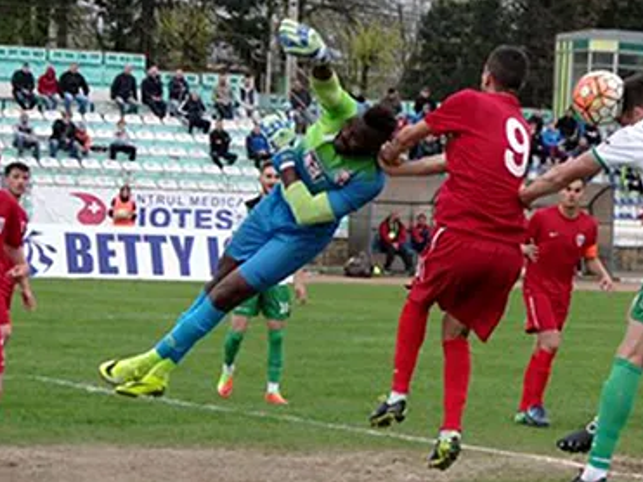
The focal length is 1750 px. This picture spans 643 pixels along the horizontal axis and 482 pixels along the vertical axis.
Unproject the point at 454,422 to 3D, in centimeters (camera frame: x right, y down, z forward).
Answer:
(76, 103, 1000)

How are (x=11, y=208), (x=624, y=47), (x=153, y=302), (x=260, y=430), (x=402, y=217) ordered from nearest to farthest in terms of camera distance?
(x=11, y=208) → (x=260, y=430) → (x=153, y=302) → (x=402, y=217) → (x=624, y=47)

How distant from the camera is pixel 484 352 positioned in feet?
70.5

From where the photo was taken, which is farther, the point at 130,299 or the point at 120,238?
the point at 120,238

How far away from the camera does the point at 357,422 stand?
569 inches

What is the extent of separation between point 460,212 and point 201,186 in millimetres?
28138

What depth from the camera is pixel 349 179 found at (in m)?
10.1

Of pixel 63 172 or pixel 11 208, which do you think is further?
pixel 63 172

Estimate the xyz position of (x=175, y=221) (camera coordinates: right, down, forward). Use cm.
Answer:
(-295, -40, 3576)

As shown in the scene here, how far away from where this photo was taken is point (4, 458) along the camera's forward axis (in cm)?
1183

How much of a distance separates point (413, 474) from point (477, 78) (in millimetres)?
55701

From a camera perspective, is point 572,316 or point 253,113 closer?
point 572,316

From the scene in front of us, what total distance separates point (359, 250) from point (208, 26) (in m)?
23.1

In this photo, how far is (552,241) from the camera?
1550cm

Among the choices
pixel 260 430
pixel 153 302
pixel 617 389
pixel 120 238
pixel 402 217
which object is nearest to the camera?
pixel 617 389

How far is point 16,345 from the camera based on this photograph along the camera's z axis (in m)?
20.3

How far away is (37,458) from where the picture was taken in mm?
11912

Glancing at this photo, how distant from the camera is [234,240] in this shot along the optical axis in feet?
34.5

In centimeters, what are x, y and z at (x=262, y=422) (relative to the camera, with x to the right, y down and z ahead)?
(-48, 147, 1423)

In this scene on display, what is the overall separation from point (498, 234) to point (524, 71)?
1.00 meters

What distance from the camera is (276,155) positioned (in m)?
10.5

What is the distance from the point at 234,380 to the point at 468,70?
50.7 m

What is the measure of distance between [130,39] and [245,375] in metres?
45.5
